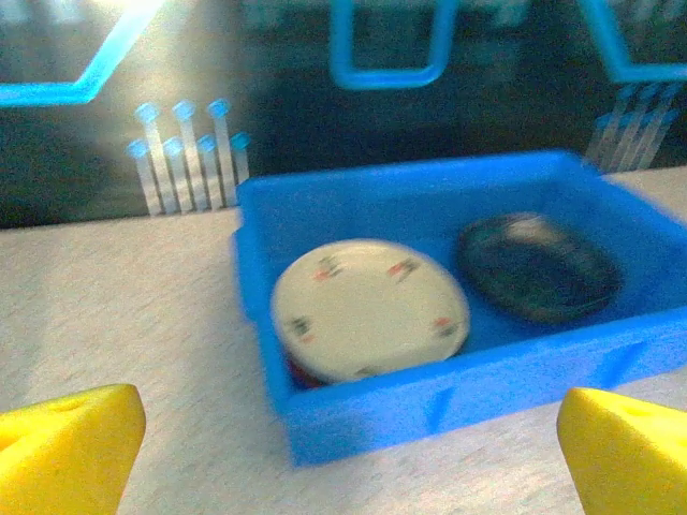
- the plate near (363, 308) side relative to gripper (left/right): right
- the plate near (363, 308) z-depth (cm): 35.3
